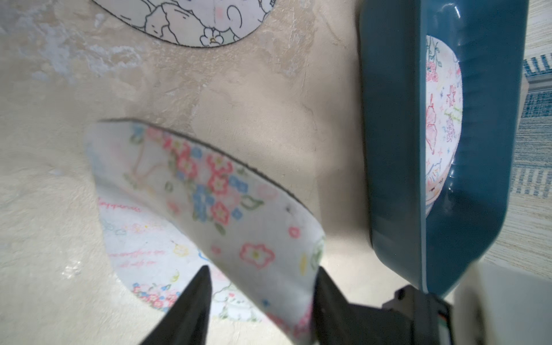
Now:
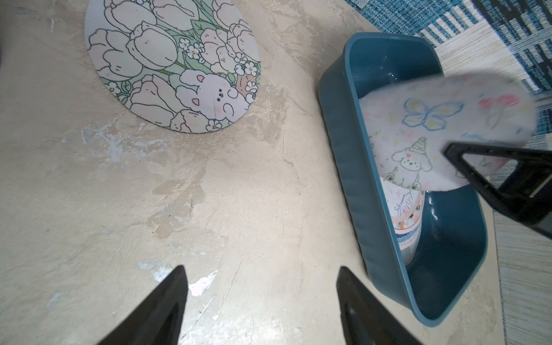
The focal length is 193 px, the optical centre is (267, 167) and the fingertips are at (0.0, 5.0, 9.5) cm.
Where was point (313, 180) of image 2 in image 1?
[333, 135]
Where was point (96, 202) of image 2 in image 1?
[35, 130]
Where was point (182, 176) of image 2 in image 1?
[164, 109]
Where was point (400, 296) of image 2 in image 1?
[409, 271]
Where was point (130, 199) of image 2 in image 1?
[88, 132]
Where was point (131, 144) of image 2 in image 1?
[84, 47]
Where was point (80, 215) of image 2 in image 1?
[11, 145]
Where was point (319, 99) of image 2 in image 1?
[359, 26]
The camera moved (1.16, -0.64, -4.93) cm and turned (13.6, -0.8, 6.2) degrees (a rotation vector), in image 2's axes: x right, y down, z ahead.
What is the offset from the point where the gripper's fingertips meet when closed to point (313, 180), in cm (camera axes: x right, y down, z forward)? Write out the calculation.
Match in image 1: (333, 135)
Lens distortion: small
Without the rotation = (333, 135) rotated by (-13.6, 0.8, -6.2) degrees = (334, 174)
Parallax in x = 334 - 313 = 21 px
Pixels from centre = 334 - 267 = 67 px
Depth = (focal length * move right - pixels from centre * move ahead) / parallax = (193 * 1.16 - 67 * (-4.93)) / 21 = (223.88 - (-330.31)) / 21 = 554.19 / 21 = 26.4 cm
Right of the camera ~ 6.2 cm
Down from the camera ~ 1.6 cm
Offset = (right, down, depth) - fingertips = (6.2, 1.6, 26.4) - (0.0, 5.0, 9.5) = (6.2, -3.4, 16.9) cm
Between the fingers? no
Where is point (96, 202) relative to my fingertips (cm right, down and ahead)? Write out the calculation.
Match in image 1: (35, 130)
Lens distortion: small
Without the rotation = (35, 130) rotated by (-13.6, 0.8, -6.2) degrees = (42, 201)
Parallax in x = 42 - 96 = -54 px
Pixels from centre = 42 - 267 = -225 px
Depth = (focal length * move right - pixels from centre * move ahead) / parallax = (193 * 1.16 - (-225) * (-4.93)) / (-54) = (223.88 - 1109.25) / (-54) = -885.37 / (-54) = 16.4 cm
Right of the camera ~ -14.5 cm
Down from the camera ~ 2.8 cm
Offset = (right, down, depth) - fingertips = (-14.5, 2.8, 16.4) - (0.0, 5.0, 9.5) = (-14.5, -2.2, 6.9) cm
Between the fingers? no
